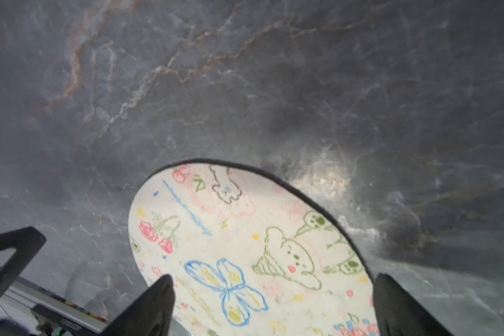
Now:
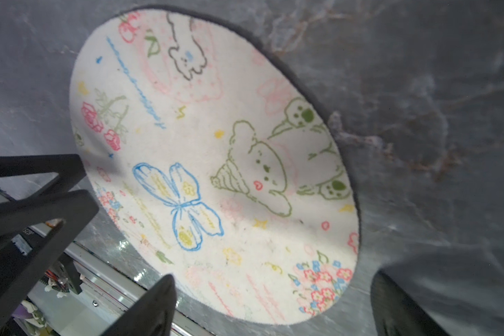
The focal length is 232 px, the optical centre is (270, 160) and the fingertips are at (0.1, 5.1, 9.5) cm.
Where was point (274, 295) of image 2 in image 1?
out of view
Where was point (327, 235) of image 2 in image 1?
[353, 300]
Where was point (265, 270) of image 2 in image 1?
[308, 334]
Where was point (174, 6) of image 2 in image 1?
[214, 159]
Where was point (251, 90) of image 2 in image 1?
[276, 207]
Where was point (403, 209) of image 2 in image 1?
[407, 274]
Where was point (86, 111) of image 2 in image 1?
[143, 227]
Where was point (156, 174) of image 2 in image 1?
[205, 268]
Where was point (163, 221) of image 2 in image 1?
[213, 304]
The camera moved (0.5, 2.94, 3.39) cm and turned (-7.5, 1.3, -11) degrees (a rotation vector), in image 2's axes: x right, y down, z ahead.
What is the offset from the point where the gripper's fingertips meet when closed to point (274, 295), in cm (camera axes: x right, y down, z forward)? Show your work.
In image 1: out of view, so can't triangulate
Depth by eye: about 12.6 cm
Right of the camera: about 0.2 cm
Down from the camera: about 6.9 cm
Offset = (right, down, depth) - fingertips = (0.2, 6.9, 12.6) - (0.1, 5.1, 9.5) = (0.1, 1.8, 3.1) cm
Between the fingers? no
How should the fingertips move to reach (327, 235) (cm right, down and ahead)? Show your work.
In image 1: (353, 300)
Lens distortion: small, but non-square pixels can throw off triangulation
Depth by eye: about 9.4 cm
Right of the camera = (x - centre x) * depth / focal length = (327 - 270) * 9.4 / 232 = 2.3 cm
Down from the camera = (y - centre y) * depth / focal length = (235 - 160) * 9.4 / 232 = 3.0 cm
Offset = (right, down, depth) - fingertips = (2.3, 3.0, 9.4) - (0.1, 5.1, 9.5) = (2.2, -2.1, -0.1) cm
Between the fingers? no
